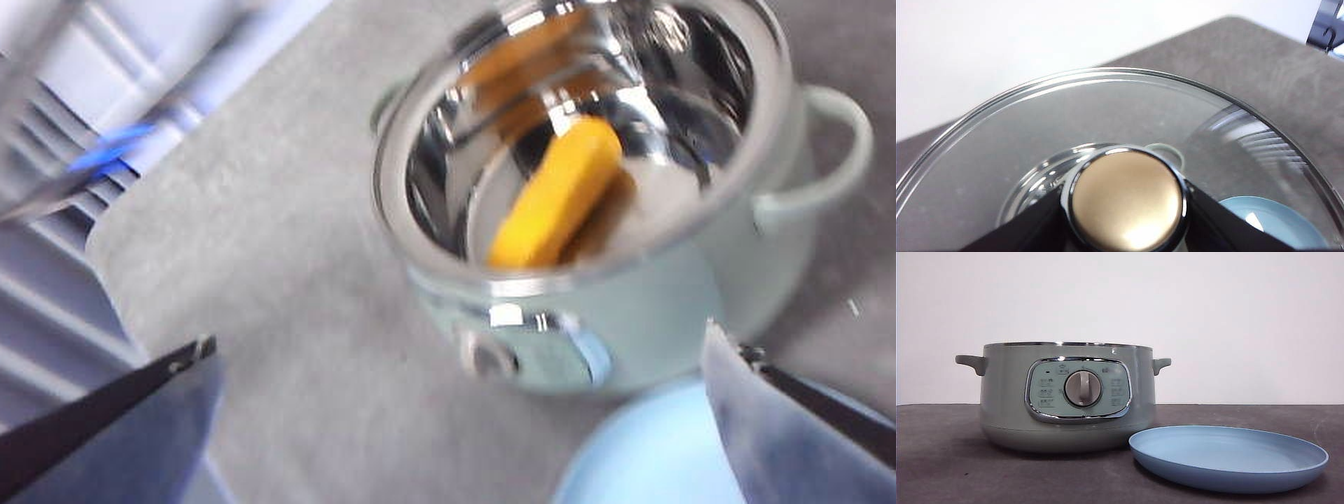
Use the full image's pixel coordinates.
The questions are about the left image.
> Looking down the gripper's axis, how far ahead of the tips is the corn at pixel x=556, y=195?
Around 27.9 cm to go.
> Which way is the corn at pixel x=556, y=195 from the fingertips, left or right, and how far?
From here, 5.3 cm right.
